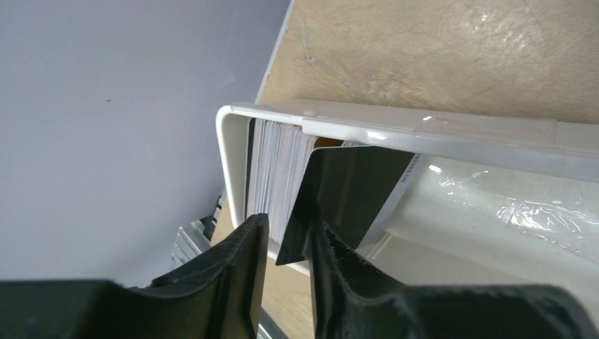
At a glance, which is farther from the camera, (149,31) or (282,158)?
(149,31)

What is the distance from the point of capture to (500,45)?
0.136 m

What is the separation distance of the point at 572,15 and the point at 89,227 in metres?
0.366

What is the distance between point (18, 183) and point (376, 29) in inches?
9.76

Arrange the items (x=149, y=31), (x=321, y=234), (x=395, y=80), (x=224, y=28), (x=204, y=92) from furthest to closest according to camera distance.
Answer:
(x=204, y=92), (x=224, y=28), (x=149, y=31), (x=395, y=80), (x=321, y=234)

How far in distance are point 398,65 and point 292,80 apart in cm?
7.8

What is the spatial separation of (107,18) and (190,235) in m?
0.305

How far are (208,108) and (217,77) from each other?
33mm

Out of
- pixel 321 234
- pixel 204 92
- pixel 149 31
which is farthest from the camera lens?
pixel 204 92

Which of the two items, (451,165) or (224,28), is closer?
(451,165)

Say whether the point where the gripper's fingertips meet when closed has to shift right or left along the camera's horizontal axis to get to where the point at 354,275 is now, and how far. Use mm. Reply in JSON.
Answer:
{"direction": "right", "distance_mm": 21}

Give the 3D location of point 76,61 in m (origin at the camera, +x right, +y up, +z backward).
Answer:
(-0.134, 0.065, -0.176)

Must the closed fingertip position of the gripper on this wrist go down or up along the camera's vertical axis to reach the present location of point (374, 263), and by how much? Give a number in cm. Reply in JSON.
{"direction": "down", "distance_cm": 4.0}

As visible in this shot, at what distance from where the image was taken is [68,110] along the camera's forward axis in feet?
0.634

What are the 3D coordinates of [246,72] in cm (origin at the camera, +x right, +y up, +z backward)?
(-5.3, 9.1, -27.6)

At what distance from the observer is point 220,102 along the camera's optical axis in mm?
284

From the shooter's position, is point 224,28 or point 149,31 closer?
point 149,31

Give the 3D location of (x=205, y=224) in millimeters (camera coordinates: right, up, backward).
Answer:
(-141, -74, -430)

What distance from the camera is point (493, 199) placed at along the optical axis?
0.519 ft

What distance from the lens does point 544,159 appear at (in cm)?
8.9

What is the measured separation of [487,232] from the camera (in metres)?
0.165

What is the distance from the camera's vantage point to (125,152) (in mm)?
250

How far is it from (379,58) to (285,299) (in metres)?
0.259

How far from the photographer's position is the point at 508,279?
167mm

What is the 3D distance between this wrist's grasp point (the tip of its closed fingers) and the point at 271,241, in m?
0.055

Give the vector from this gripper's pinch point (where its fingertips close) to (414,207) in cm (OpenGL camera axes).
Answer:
(7.6, 0.2, -4.0)

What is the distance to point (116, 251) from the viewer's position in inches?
13.48
